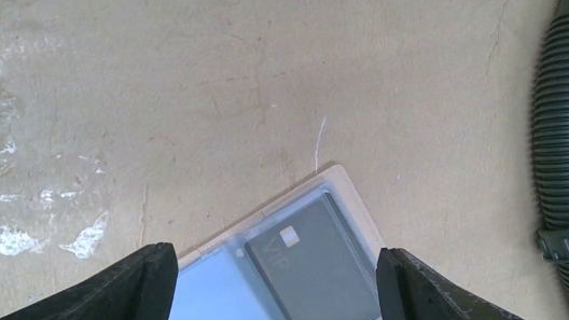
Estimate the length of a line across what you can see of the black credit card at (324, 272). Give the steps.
True size ≈ 6.3 cm
Edge pixels: (276, 300), (363, 250)
Apparent size = √((363 - 276)² + (300 - 250)²) = 100 px
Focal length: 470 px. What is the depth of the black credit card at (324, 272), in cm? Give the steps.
Depth = focal length · true size / apparent size = 470 · 6.3 / 100 = 29.6 cm
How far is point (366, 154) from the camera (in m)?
0.305
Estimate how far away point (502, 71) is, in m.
0.331
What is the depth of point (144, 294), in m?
0.120
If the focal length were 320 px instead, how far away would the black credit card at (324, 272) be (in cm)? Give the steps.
Depth = focal length · true size / apparent size = 320 · 6.3 / 100 = 20.2 cm
